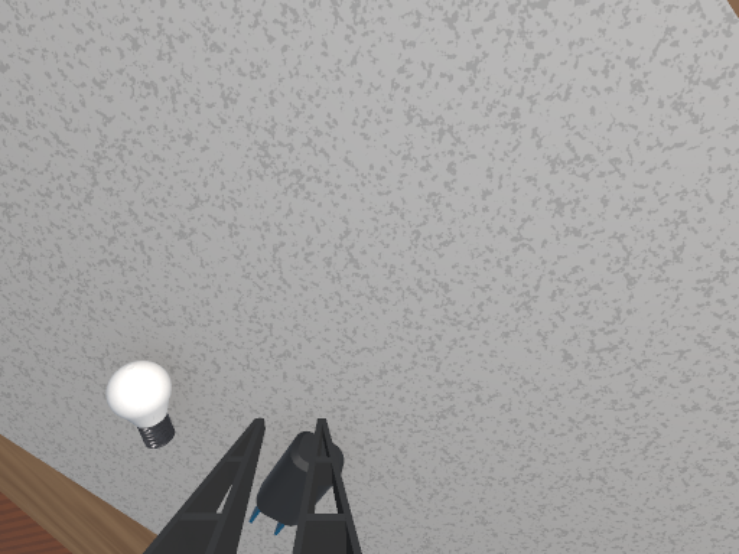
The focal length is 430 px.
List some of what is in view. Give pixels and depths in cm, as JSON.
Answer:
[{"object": "charger", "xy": [290, 482], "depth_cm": 16.6}, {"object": "bulb", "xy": [143, 400], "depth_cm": 15.6}]

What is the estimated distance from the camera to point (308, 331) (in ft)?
0.502

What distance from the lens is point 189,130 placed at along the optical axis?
0.125 m

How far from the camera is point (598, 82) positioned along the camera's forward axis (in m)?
0.104

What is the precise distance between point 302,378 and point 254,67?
107 millimetres

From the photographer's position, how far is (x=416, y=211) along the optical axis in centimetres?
12.6

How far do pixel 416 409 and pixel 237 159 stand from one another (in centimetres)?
10.7

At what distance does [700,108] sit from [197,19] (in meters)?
0.127

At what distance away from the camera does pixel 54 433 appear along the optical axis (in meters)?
0.205

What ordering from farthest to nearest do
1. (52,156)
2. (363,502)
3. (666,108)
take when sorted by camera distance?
1. (363,502)
2. (52,156)
3. (666,108)

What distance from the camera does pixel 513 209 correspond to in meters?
0.122

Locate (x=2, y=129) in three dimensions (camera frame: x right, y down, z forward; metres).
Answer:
(-0.114, -0.046, 0.134)

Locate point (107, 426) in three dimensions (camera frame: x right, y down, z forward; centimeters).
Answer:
(-11.9, 6.8, 19.6)

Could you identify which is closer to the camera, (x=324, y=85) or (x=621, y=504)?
(x=324, y=85)

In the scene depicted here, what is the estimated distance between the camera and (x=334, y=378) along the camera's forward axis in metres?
0.162

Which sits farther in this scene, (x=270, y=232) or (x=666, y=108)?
(x=270, y=232)

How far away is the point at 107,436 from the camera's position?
0.655 ft

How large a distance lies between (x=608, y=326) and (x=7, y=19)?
0.638 feet
